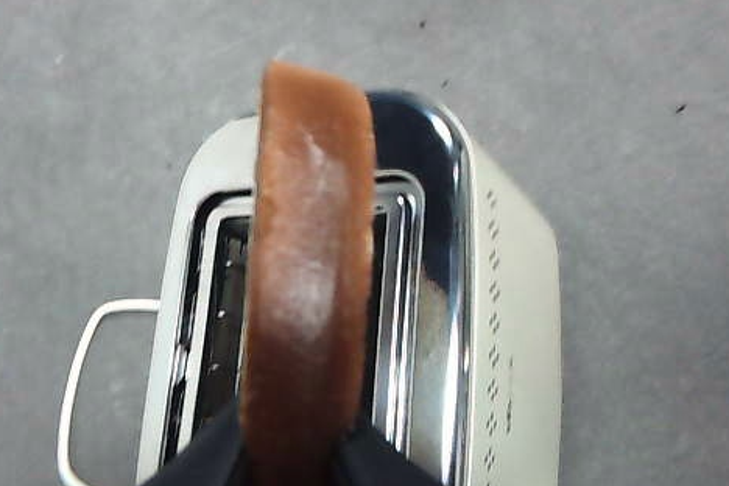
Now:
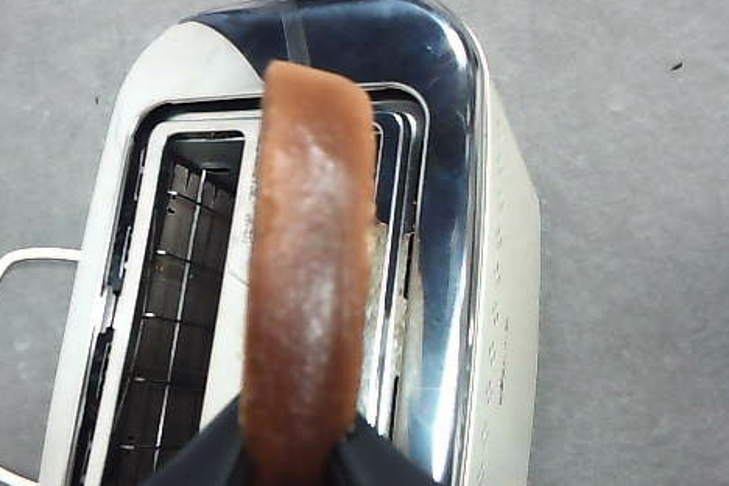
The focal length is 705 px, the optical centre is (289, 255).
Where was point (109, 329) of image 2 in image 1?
[182, 381]
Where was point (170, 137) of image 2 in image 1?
[223, 221]
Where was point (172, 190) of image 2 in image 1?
[227, 261]
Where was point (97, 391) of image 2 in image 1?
[175, 431]
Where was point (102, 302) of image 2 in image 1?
[176, 358]
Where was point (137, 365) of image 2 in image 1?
[207, 406]
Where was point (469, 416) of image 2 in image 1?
[468, 445]
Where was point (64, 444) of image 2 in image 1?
[151, 475]
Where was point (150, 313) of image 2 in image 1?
[215, 364]
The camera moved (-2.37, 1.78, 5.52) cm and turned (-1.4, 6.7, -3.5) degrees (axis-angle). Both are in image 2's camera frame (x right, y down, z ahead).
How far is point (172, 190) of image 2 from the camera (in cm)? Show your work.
Same point in image 1: (227, 261)
Lens distortion: small
With the camera's turn undone = (227, 261) rotated by (1.4, -6.7, 3.5) degrees = (143, 237)
Shift in y = 237 - 190 = 47 px
Pixels from centre = 237 - 255 = -18 px
Depth = (focal length * move down - pixels from centre * move ahead) / shift = (705 * 1.78 - (-18) * 5.52) / 47 = (1254.9 - (-99.36)) / 47 = 1354.26 / 47 = 28.8 cm
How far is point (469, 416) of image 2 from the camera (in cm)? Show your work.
Same point in image 1: (468, 445)
Lens distortion: small
With the camera's turn undone = (468, 445) rotated by (1.4, -6.7, 3.5) degrees = (371, 431)
Shift in x = 371 - 469 = -98 px
Pixels from centre = 371 - 289 = 82 px
Depth = (focal length * move right - pixels from centre * move ahead) / shift = (705 * (-2.37) - 82 * 5.52) / (-98) = (-1670.85 - 452.64) / (-98) = -2123.49 / (-98) = 21.7 cm
